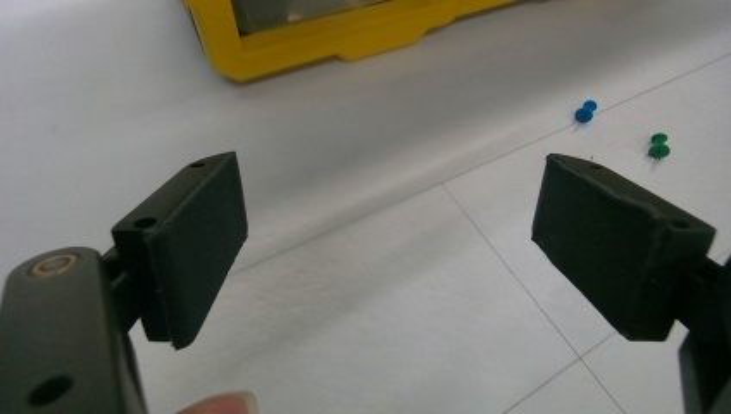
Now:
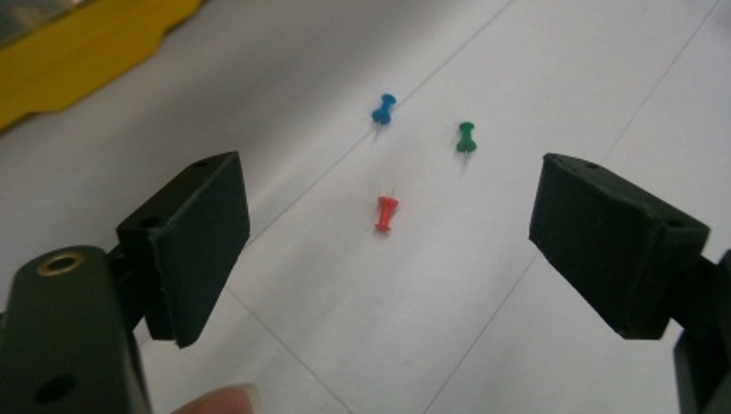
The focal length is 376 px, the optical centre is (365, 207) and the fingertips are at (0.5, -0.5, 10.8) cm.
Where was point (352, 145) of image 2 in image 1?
[556, 129]
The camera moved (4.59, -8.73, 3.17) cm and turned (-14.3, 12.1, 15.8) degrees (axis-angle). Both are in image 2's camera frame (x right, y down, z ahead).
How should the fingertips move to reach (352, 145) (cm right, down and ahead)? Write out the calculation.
In image 1: (556, 129)
Lens distortion: small
With the camera's turn undone = (556, 129) rotated by (14.3, -12.1, -15.8) degrees = (438, -7)
Shift in y = -7 - 145 = -152 px
Pixels from centre = -7 - 207 = -214 px
Depth = (focal length × move down - pixels from centre × move ahead) / shift = (376 × (-8.73) - (-214) × 3.17) / (-152) = (-3282.48 - (-678.38)) / (-152) = -2604.1 / (-152) = 17.1 cm
Right of the camera = (x - centre x) × depth / focal length = (352 - 365) × 17.1 / 376 = -0.6 cm
Down from the camera = (y - centre y) × depth / focal length = (145 - 207) × 17.1 / 376 = -2.8 cm
Offset = (right, down, depth) - fingertips = (-0.6, -2.8, 17.1) - (0.5, -0.5, 10.8) = (-1.1, -2.3, 6.3) cm
Would closing now pinch that exact spot? no
